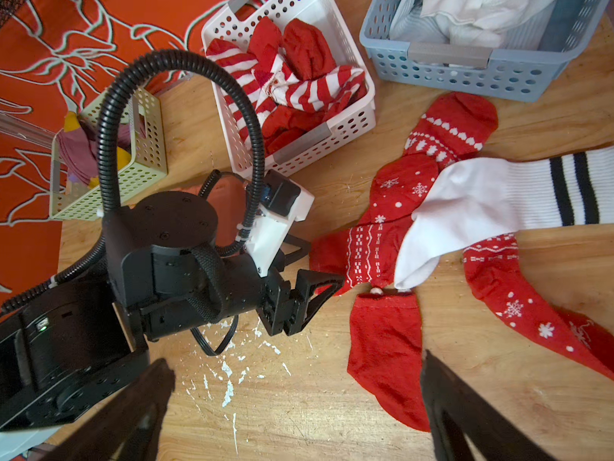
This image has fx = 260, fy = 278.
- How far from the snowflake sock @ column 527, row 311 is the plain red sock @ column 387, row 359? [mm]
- about 146mm
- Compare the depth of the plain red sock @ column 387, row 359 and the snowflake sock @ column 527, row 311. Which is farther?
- the plain red sock
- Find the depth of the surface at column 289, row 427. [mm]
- about 362mm
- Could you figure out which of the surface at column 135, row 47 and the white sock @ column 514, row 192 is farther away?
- the surface at column 135, row 47
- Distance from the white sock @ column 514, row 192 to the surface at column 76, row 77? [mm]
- about 853mm
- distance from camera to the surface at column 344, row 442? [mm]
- about 333mm
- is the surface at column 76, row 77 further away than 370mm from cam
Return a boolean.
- true
